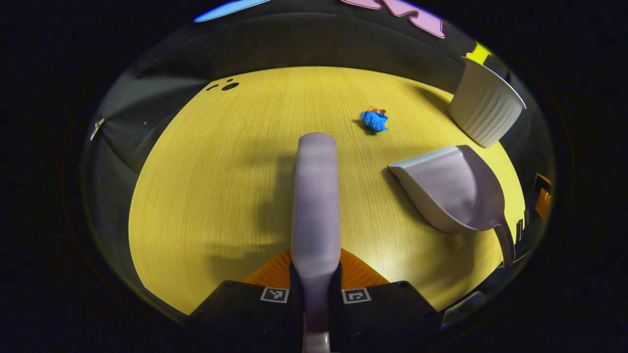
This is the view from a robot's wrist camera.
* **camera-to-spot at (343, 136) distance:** 203 mm
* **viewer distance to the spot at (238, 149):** 192 mm
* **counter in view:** yes
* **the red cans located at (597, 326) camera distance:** no red cans in view
